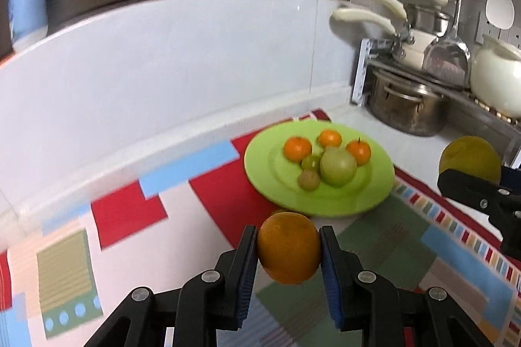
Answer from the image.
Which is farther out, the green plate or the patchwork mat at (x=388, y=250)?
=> green plate
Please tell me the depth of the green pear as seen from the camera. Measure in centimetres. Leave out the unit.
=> 29.6
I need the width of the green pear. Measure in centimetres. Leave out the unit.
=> 4.9
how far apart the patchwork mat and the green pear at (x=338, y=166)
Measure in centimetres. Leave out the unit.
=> 12.0
